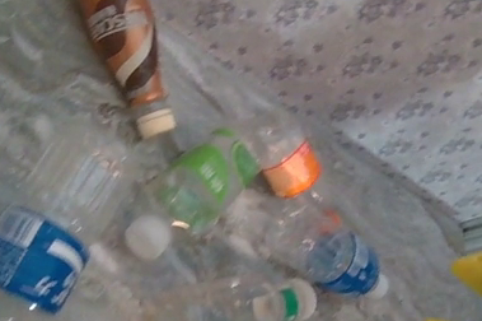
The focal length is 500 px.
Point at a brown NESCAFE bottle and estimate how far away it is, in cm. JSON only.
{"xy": [116, 9], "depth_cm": 41.1}
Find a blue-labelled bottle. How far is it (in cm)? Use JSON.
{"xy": [34, 252], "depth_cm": 29.0}
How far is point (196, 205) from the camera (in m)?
0.402
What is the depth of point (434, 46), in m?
0.555
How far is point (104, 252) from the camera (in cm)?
39.0
